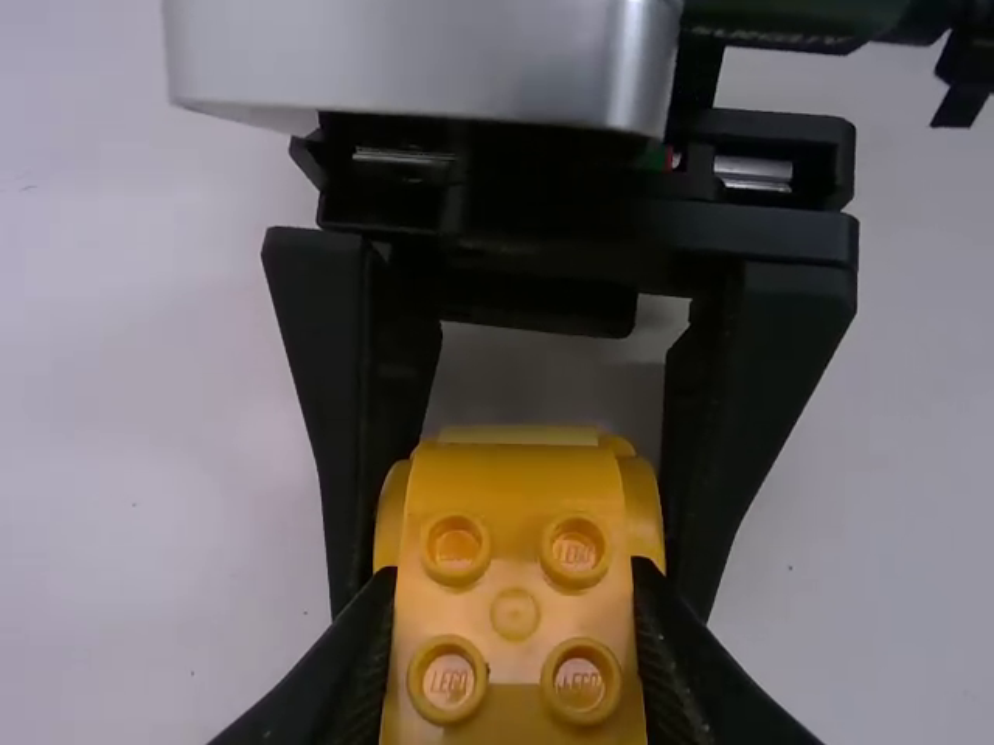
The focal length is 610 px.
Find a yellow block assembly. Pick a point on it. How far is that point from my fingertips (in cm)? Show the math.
Where the fingertips would meet: at (513, 598), depth: about 9.5 cm
Yellow block assembly: at (513, 531), depth: about 8.7 cm
Ahead = object depth - fingertip depth = 8.7 - 9.5 = -0.8 cm
Right of the fingertips: about 0.0 cm
Down from the fingertips: about -1.2 cm
Straight-line distance = sqrt(ahead^2 + right^2 + down^2) = sqrt((-0.8)^2 + 0.0^2 + (-1.2)^2) = 1.4 cm
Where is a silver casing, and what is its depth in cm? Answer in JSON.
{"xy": [267, 62], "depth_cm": 6.3}
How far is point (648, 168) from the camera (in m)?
0.096
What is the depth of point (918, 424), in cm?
15.0
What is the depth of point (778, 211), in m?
0.094
